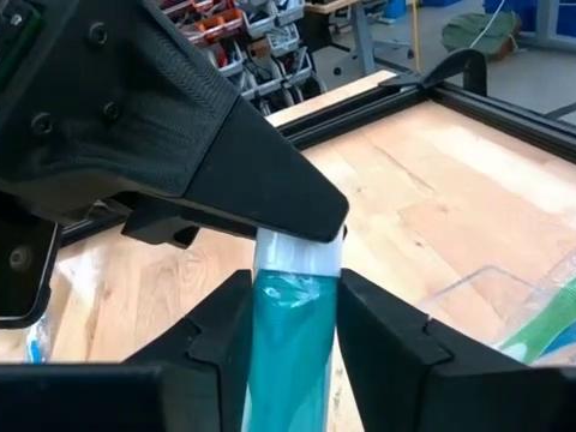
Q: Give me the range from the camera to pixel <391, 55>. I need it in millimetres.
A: about 3075 mm
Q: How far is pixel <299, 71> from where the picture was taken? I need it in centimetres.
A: about 209.0 cm
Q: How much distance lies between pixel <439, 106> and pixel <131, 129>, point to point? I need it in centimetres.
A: about 53.8 cm
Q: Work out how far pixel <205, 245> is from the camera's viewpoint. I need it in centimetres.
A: about 44.0 cm
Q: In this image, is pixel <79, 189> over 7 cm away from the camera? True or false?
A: true
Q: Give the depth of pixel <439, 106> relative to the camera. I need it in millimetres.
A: about 550 mm
